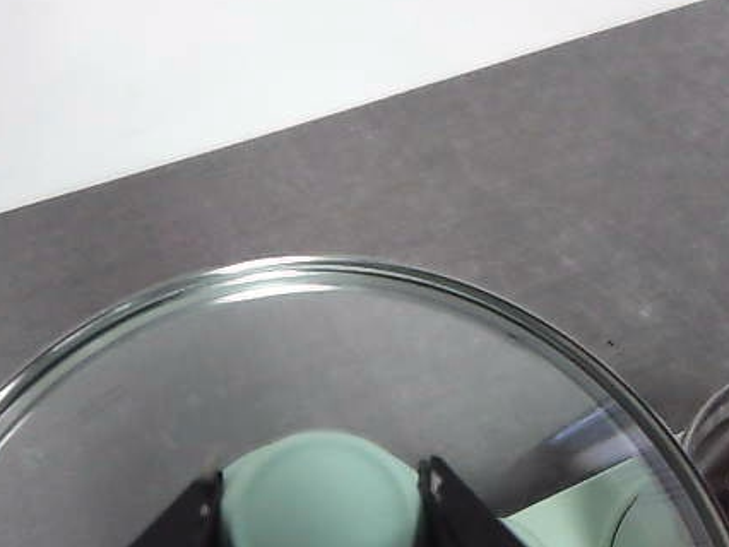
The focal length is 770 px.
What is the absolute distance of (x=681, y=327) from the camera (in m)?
0.53

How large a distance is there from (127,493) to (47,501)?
0.01 m

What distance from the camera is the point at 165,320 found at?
170 mm

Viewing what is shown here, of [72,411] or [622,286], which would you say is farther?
[622,286]

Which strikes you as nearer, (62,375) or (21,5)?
(62,375)

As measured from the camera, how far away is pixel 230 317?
17.5cm

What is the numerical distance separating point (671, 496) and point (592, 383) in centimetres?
2.7

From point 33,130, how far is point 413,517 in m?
0.50

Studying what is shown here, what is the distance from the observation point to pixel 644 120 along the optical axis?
2.213 feet

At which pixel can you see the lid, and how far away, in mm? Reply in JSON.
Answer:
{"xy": [295, 407], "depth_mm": 182}

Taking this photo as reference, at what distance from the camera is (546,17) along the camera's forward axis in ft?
2.33

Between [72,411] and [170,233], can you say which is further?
[170,233]

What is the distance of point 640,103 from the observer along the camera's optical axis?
0.69 metres

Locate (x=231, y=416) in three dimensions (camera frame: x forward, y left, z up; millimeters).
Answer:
(173, 30, -32)

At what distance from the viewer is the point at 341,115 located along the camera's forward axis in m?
0.66

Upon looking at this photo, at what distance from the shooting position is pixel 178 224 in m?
0.57

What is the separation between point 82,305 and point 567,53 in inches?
19.13

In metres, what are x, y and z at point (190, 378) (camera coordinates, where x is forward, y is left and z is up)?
(0.170, 0.038, -0.023)
